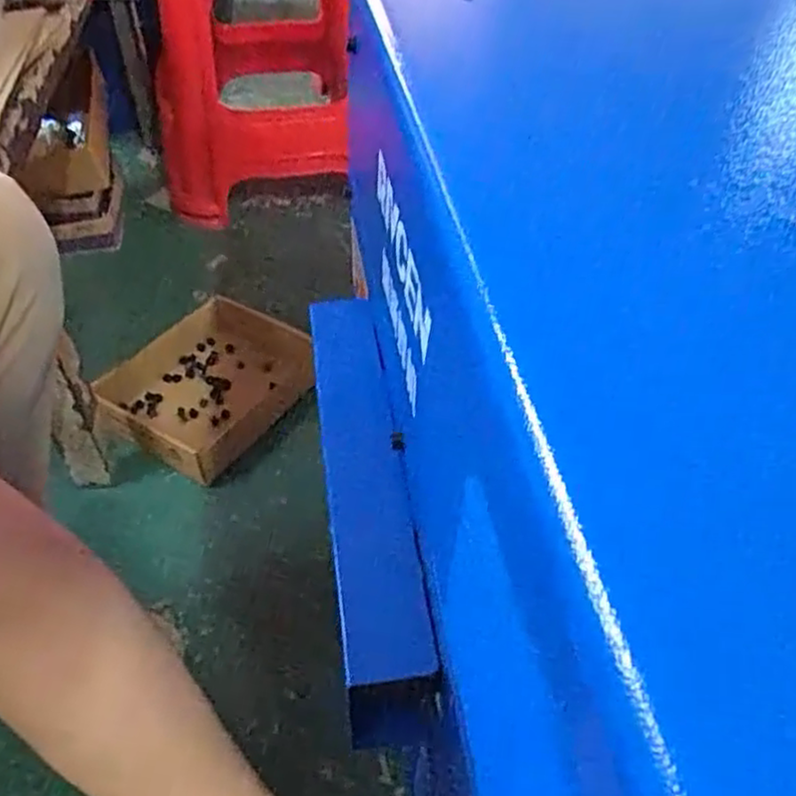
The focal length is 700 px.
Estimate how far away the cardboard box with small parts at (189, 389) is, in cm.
84.2
